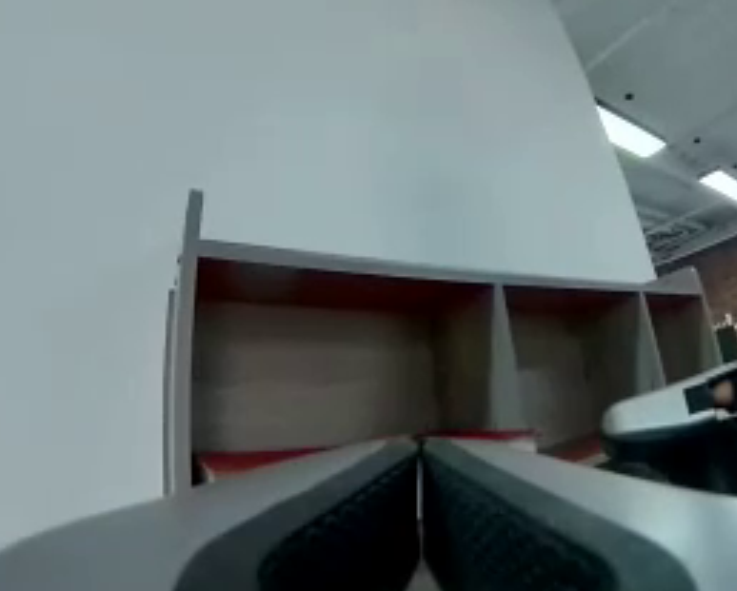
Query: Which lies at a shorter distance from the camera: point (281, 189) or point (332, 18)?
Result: Point (281, 189).
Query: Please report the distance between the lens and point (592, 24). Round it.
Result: Around 1.85m.
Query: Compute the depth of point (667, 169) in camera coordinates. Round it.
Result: Around 3.06m.
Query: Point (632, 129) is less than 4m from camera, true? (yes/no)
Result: Yes.
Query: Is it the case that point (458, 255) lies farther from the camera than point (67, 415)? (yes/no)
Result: Yes.
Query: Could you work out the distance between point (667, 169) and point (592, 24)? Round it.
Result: Around 1.87m.
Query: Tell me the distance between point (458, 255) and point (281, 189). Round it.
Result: Around 0.28m.
